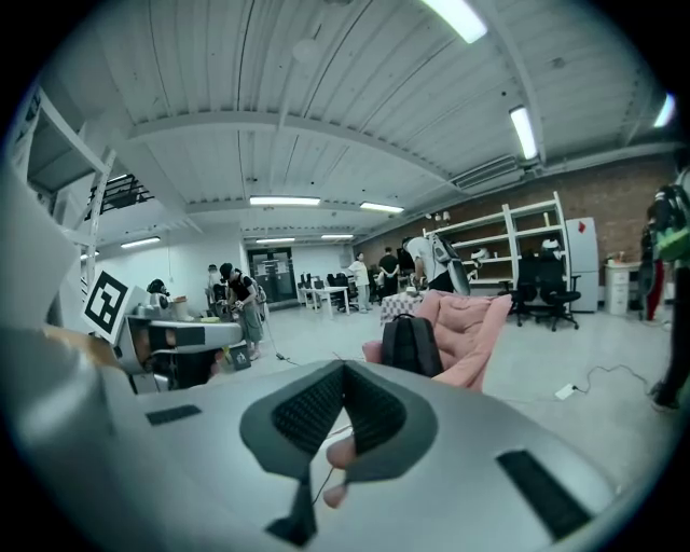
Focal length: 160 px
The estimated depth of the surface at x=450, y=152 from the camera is 206 centimetres.
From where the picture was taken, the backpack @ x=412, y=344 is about 81 centimetres away.
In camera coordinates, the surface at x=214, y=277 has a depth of 315 centimetres.
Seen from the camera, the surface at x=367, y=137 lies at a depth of 176 centimetres.
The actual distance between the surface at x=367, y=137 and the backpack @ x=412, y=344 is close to 243 centimetres.
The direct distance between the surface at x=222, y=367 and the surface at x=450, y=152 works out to 495 centimetres.
